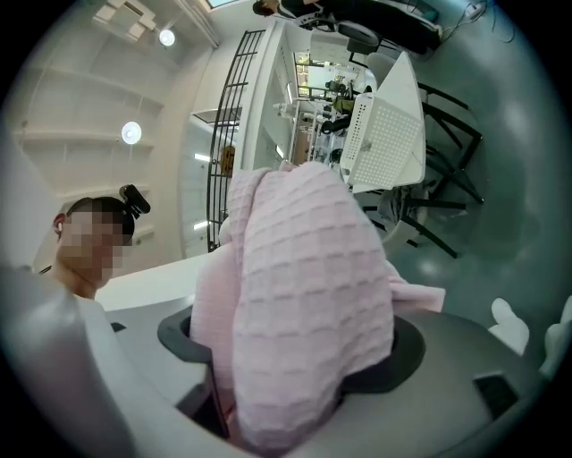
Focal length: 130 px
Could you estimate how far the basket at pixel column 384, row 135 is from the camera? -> 13.7 in
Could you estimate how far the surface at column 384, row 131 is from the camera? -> 13.4 in
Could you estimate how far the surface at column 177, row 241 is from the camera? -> 159.2 in
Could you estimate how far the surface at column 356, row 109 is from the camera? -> 18.8 in
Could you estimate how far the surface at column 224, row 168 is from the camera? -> 134.4 in
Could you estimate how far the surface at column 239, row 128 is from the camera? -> 105.1 in
